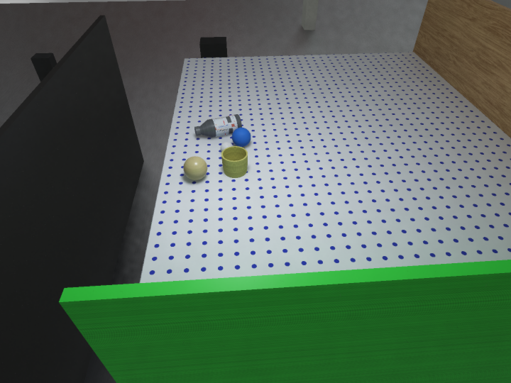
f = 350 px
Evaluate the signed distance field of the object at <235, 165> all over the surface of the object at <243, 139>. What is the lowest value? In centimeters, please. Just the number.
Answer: 7
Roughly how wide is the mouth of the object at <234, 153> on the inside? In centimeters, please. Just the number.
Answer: 7
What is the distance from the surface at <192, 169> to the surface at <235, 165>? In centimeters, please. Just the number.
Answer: 12
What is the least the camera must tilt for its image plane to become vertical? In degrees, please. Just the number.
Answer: 42
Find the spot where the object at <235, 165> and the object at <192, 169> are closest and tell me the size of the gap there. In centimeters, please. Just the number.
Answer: 4
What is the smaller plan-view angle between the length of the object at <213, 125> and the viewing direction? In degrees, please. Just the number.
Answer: 69
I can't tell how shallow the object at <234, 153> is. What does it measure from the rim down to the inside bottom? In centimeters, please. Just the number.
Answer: 6
